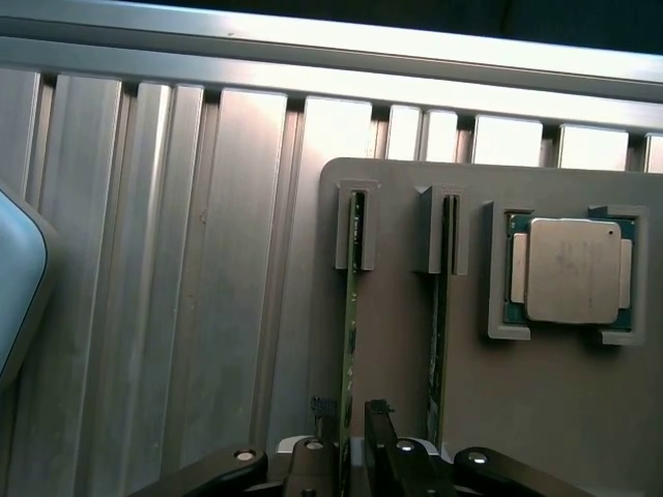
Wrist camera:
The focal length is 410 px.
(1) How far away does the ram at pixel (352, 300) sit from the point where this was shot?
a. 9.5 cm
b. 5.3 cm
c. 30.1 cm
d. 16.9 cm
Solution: d. 16.9 cm
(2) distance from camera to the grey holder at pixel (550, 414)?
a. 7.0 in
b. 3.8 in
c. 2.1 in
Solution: a. 7.0 in
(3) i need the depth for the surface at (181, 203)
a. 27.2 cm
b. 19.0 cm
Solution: b. 19.0 cm
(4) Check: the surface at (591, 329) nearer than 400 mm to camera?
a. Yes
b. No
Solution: a. Yes
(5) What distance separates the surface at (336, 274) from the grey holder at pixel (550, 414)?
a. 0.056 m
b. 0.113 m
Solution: b. 0.113 m
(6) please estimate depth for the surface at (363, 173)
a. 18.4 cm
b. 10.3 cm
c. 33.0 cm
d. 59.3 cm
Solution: a. 18.4 cm
